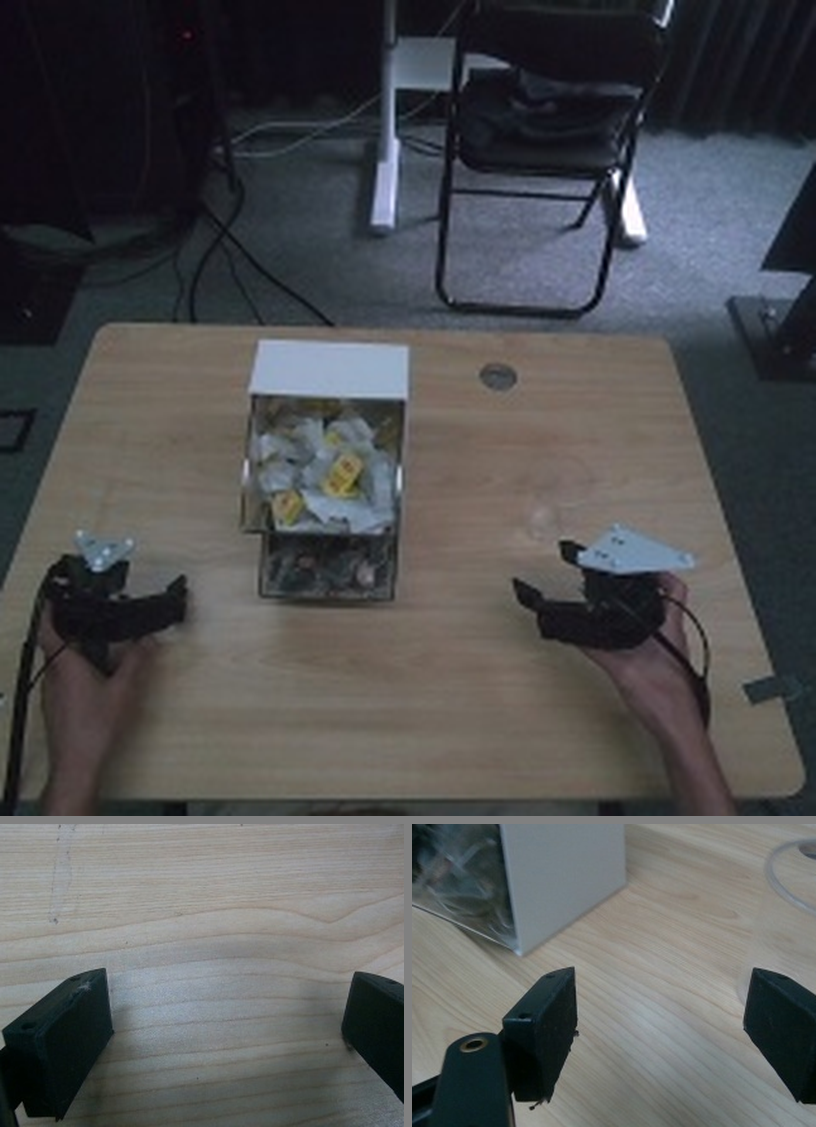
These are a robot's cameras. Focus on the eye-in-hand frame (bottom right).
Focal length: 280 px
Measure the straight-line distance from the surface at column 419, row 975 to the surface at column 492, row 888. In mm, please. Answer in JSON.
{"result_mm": 98}
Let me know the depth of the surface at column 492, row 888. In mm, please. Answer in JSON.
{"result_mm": 189}
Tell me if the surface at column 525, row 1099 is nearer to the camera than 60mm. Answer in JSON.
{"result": false}
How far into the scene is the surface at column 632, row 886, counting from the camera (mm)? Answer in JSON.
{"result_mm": 279}
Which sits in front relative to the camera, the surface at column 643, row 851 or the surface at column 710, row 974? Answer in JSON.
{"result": "surface at column 710, row 974"}
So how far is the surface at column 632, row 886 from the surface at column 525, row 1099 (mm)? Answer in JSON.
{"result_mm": 242}
